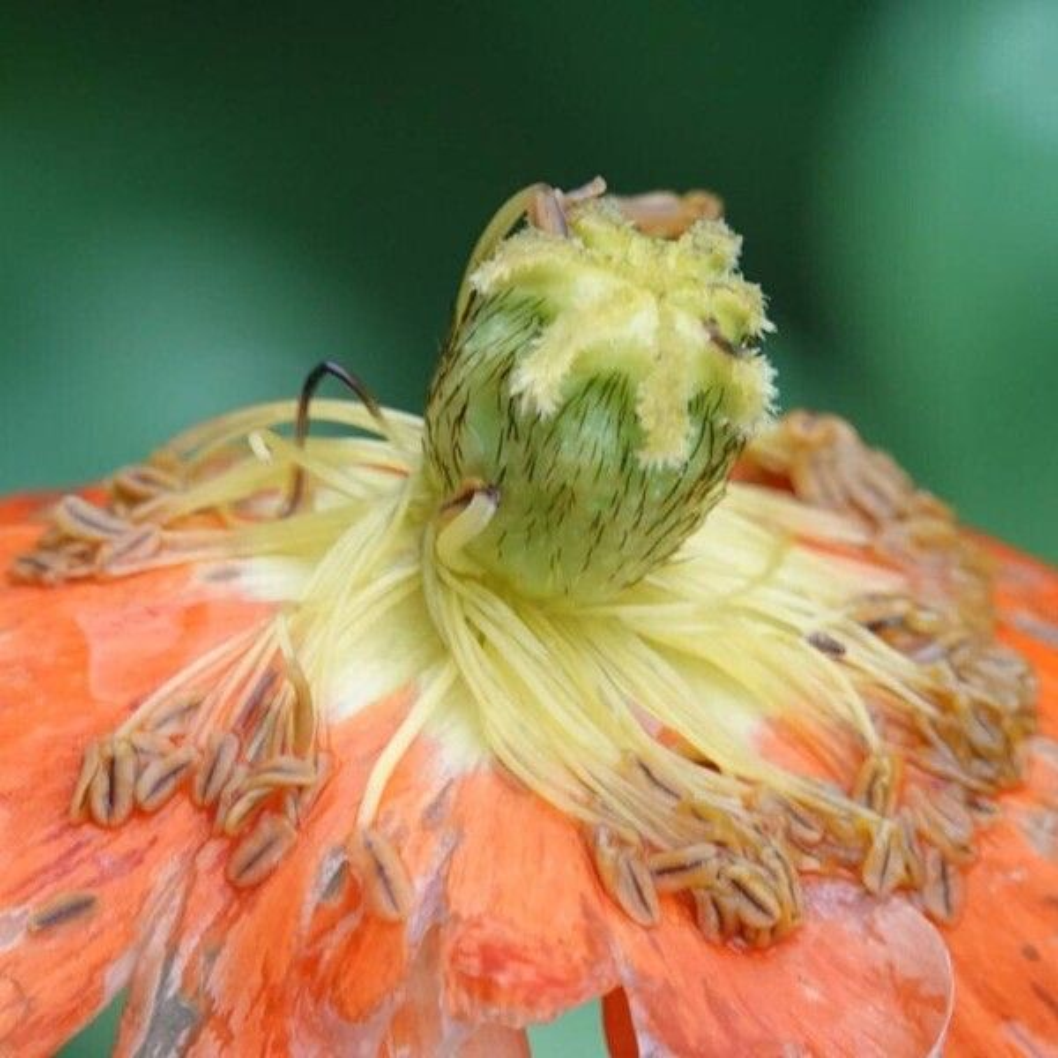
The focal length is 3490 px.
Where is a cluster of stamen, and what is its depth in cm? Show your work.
Pixel: (572, 669)
Endpoints: (14, 570), (1030, 732)
Apparent size = √((1030 - 14)² + (732 - 570)²) = 1029 px
Actual size ≈ 3.2 cm
Depth = focal length · actual size / apparent size = 3490 · 3.2 / 1029 = 10.9 cm
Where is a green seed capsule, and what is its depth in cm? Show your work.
Pixel: (596, 397)
Endpoints: (519, 591), (699, 221)
Apparent size = √((699 - 519)² + (591 - 221)²) = 411 px
Actual size ≈ 1.2 cm
Depth = focal length · actual size / apparent size = 3490 · 1.2 / 411 = 10.2 cm
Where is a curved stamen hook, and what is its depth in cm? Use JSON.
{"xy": [304, 418], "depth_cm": 11.5}
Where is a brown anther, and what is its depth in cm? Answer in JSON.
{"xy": [669, 210], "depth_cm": 11.8}
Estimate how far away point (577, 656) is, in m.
0.110
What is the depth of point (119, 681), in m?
0.107
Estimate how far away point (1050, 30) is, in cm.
15.6
